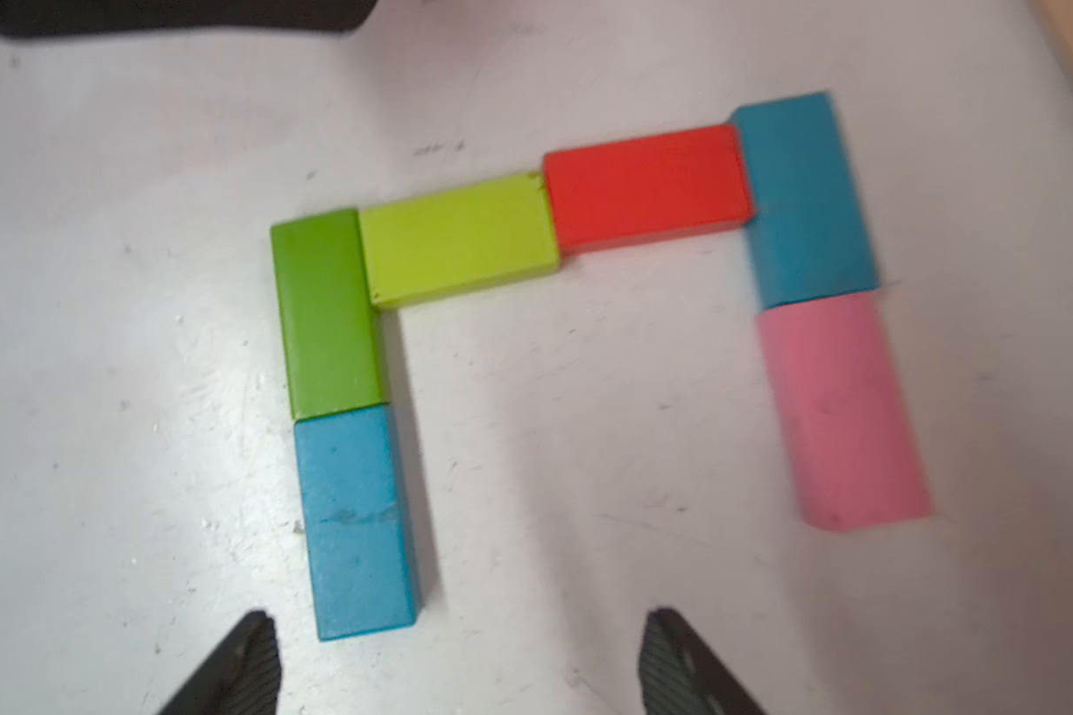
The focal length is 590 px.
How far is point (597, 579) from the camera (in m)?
0.17
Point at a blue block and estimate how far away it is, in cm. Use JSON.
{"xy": [346, 445], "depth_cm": 17.5}
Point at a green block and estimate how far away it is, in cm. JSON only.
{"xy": [456, 240], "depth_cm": 18.0}
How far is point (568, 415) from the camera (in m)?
0.18
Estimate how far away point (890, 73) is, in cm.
19.1
